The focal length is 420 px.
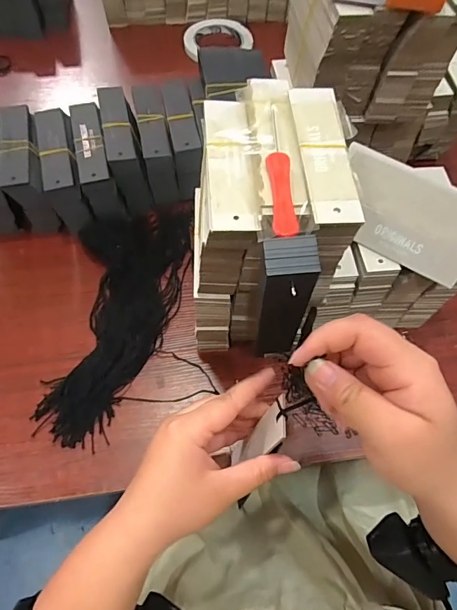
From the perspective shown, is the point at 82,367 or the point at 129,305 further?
the point at 129,305

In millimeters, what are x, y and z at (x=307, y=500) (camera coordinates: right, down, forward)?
(112, 279, 572)

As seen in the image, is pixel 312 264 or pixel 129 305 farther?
pixel 129 305

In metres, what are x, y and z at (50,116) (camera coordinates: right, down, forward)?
(-0.210, -0.219, 0.519)

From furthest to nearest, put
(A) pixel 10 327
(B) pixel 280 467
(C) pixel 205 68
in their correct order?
(C) pixel 205 68 → (A) pixel 10 327 → (B) pixel 280 467

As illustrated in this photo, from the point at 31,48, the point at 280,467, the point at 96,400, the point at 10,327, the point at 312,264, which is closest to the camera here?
the point at 312,264

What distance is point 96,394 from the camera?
413 millimetres

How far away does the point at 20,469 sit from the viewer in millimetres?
384

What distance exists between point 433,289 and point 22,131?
1.588ft

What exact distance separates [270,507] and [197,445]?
0.32 m

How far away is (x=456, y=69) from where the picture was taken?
1.713 ft

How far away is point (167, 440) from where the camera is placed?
270 millimetres

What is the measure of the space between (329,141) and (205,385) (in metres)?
0.25

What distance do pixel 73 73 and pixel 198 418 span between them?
640 millimetres

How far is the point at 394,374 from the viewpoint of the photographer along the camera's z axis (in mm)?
215

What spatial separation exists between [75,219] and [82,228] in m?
0.01

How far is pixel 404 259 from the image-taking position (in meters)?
0.38

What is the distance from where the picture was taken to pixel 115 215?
526 millimetres

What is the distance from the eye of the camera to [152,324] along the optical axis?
1.497 ft

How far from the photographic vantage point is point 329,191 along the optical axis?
280mm

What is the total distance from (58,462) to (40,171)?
30.4 centimetres

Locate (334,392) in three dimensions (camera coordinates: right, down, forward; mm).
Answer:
(59, 50, 231)

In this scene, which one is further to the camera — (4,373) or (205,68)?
(205,68)
